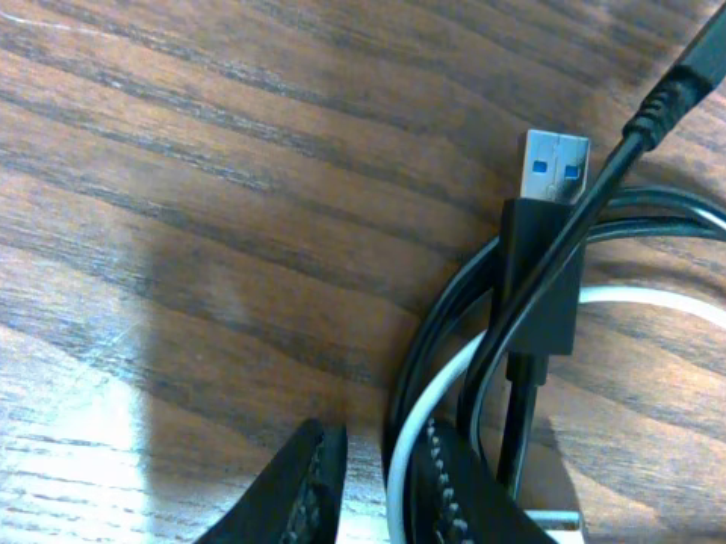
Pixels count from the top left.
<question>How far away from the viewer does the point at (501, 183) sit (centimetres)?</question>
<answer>9.7cm, roughly.</answer>
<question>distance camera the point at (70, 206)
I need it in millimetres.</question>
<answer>Approximately 88mm.</answer>
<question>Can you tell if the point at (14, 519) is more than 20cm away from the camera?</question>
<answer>No.</answer>
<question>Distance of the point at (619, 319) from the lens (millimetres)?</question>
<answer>The camera is 103mm from the point at (619, 319).</answer>
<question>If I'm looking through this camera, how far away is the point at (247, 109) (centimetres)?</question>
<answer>Close to 9.1cm.</answer>
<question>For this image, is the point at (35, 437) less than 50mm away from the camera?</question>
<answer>No.</answer>
